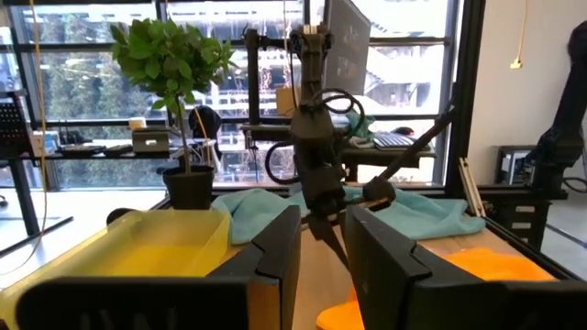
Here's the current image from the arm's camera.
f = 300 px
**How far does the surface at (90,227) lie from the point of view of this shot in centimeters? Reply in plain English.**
The distance between the lens and the surface at (90,227) is 282 cm.

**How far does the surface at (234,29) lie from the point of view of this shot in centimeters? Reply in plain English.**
The distance between the lens and the surface at (234,29) is 320 cm.

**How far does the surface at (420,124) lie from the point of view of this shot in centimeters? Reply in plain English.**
The distance between the lens and the surface at (420,124) is 354 cm.

